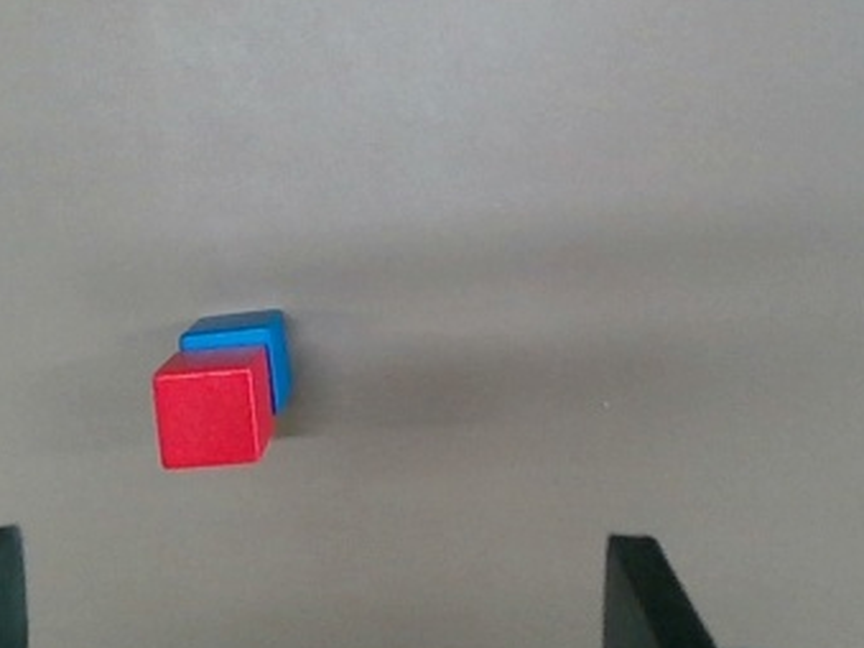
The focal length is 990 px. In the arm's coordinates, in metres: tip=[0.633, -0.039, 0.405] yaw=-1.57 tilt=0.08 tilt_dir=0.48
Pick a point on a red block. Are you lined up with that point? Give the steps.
Red block: pixel (215, 419)
Where the gripper would land: (389, 265)
Offset right in the picture ≈ -0.082 m
Offset up in the picture ≈ -0.063 m
Picture right, in the arm's axes = (cos(yaw), sin(yaw)) = (cos(-1.57), sin(-1.57)) = (0.001, -1.000)
Picture up, in the arm's axes = (-sin(yaw), cos(yaw)) = (1.000, 0.001)
Move = offset right × picture right + offset up × picture up = -0.082 × (0.001, -1.000) + (-0.063) × (1.000, 0.001) = (-0.063, 0.082) m
Target = tip + move = (0.633, -0.039) + (-0.063, 0.082) = (0.570, 0.043) m
Distance to move = √((-0.063)² + 0.082²) = 0.103 m
Lined up (within 0.02 m)? 0.103 ≥ 0.02, so no
